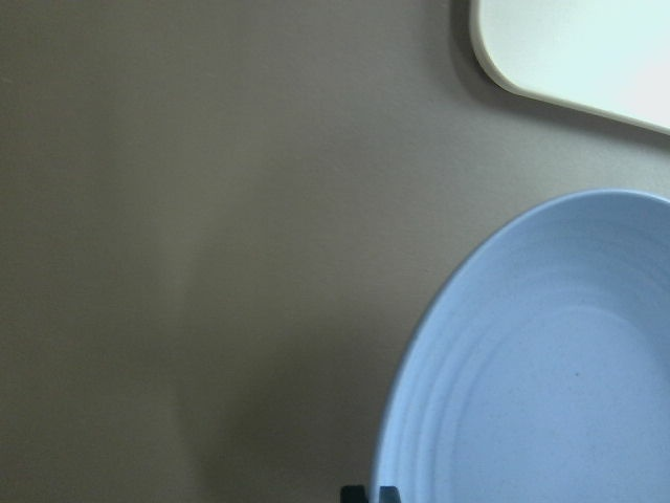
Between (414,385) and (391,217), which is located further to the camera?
(391,217)

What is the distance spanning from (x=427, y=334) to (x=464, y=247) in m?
0.110

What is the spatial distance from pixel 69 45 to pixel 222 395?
15.0 centimetres

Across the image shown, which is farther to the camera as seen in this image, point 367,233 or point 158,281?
point 367,233

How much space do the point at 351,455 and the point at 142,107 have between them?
178 millimetres

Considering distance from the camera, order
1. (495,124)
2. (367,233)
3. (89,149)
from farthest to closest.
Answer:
1. (495,124)
2. (367,233)
3. (89,149)

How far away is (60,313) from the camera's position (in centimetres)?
18.1

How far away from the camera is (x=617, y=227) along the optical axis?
19.3cm

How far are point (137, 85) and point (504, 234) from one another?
153 mm

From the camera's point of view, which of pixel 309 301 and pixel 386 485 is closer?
pixel 386 485

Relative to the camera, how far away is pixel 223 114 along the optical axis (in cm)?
20.9

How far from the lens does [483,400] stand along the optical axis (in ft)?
0.596

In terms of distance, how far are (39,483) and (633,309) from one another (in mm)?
245

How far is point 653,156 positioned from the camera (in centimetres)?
32.8

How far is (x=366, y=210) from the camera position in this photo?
236 mm

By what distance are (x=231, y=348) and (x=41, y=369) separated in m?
0.070

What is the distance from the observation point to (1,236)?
0.174 metres

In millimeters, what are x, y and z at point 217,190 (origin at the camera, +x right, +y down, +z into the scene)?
(-50, -27, 207)

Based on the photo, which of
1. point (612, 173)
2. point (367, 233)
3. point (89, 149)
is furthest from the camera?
point (612, 173)

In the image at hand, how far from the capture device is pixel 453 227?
257 millimetres

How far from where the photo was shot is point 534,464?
188 millimetres

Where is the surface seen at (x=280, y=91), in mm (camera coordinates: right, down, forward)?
(-25, -73, 220)

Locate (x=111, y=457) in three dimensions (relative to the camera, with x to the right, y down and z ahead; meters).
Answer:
(-0.086, 0.078, 0.186)
